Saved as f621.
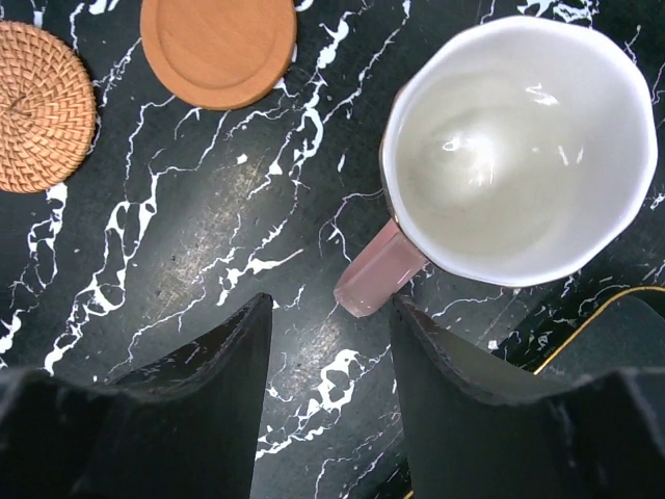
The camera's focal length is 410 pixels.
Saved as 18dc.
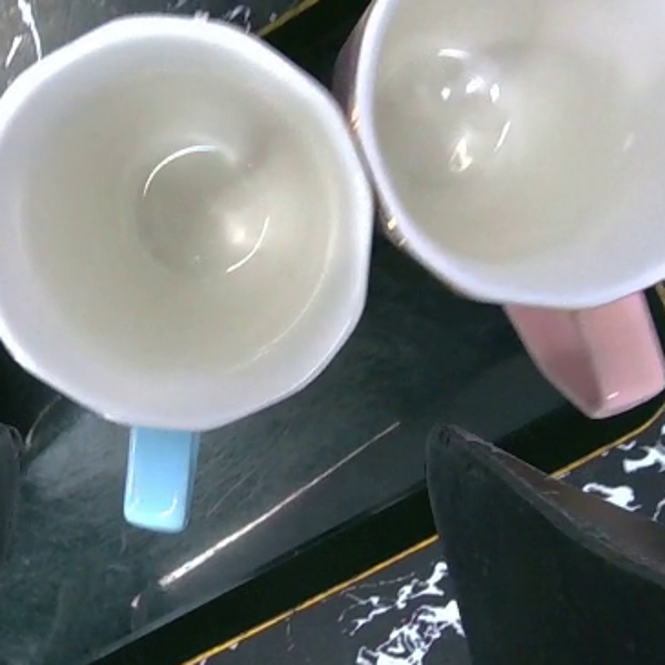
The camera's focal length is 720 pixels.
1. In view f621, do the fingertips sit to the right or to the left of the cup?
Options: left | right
left
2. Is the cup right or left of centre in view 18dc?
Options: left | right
left
